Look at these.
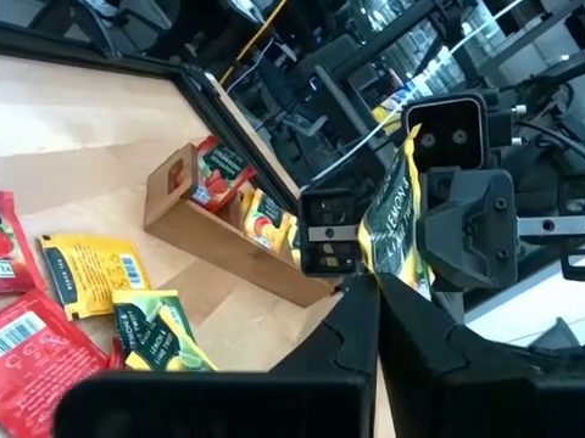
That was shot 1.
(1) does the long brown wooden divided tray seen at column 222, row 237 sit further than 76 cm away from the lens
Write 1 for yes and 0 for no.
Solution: 0
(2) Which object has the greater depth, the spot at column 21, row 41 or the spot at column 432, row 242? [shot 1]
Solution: the spot at column 21, row 41
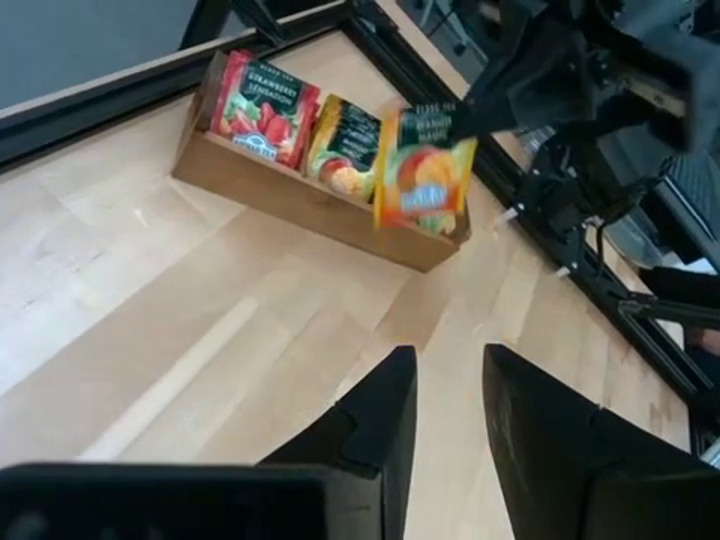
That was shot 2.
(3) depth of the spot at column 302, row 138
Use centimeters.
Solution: That's 38.0 cm.
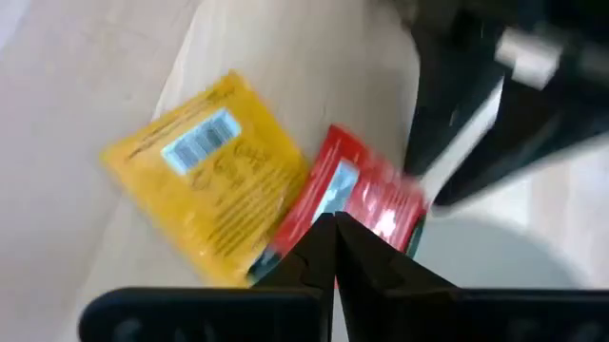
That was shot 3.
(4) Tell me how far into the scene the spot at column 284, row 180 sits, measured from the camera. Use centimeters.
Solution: It's about 13.2 cm away.
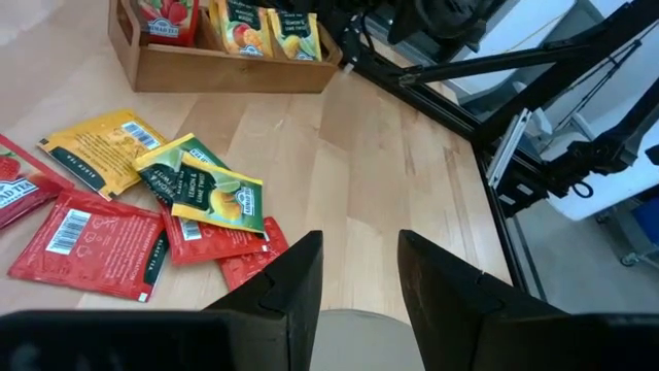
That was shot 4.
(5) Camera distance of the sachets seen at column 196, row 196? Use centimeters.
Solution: Estimated at 26.5 cm.
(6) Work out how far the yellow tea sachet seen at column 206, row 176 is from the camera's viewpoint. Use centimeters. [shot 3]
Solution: Its depth is about 11.8 cm.
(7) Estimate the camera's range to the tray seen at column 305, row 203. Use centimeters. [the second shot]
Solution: Depth: 38.8 cm.
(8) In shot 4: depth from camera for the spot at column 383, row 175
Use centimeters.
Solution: 44.2 cm.
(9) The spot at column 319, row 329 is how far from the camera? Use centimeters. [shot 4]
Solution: Its depth is about 27.4 cm.
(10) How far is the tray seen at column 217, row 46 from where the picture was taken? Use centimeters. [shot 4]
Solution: Its depth is about 34.9 cm.
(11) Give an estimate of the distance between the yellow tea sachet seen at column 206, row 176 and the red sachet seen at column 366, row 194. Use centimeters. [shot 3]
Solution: Around 7.3 cm, point to point.
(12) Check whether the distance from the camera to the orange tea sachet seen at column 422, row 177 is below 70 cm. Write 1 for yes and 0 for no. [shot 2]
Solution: 1
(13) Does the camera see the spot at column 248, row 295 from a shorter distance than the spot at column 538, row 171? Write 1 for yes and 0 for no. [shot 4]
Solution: 1
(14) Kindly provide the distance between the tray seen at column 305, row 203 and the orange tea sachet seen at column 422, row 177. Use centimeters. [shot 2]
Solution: Estimated: 11.6 cm.
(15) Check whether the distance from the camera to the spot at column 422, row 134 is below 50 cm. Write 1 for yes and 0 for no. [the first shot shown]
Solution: 1
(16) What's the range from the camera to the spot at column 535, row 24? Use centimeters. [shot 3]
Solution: Around 11.0 cm.
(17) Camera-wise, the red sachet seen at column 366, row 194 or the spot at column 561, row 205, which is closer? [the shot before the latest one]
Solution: The closer one is the red sachet seen at column 366, row 194.
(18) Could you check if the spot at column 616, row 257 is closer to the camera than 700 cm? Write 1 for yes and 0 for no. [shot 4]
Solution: 1
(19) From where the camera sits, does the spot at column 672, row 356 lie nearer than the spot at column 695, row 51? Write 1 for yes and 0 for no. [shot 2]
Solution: 0
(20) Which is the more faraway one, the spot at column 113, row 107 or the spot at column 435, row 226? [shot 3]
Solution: I think the spot at column 435, row 226.
